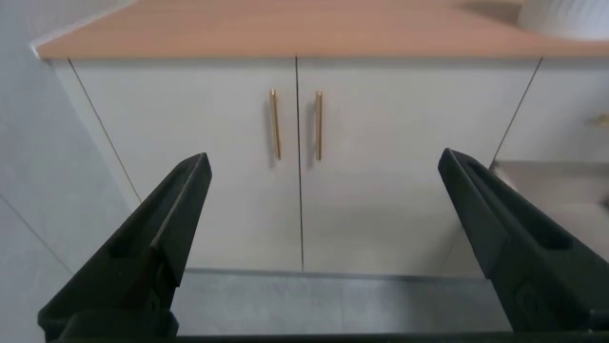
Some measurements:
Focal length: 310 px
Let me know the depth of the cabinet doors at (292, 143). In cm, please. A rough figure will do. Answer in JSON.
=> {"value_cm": 62}
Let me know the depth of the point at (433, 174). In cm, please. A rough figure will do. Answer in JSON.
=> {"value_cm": 66}
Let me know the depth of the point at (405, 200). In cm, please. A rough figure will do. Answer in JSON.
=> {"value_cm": 72}
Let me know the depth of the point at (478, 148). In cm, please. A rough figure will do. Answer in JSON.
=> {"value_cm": 61}
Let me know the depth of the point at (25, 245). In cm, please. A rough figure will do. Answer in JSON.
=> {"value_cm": 52}
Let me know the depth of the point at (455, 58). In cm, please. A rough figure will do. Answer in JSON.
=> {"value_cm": 49}
